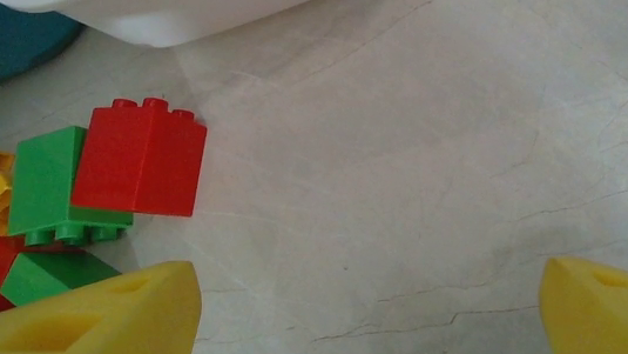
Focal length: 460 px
If a robot asked for the item further right, in the camera's view, chose wrongly, which did it take, the red lego near x=140, y=161 or the green brick near x=44, y=214?
(A) the red lego (B) the green brick
(B) the green brick
From the camera's view, to sweep the red lego near x=140, y=161 away from the gripper, do you sweep to the left?
(A) yes (B) no
(A) yes
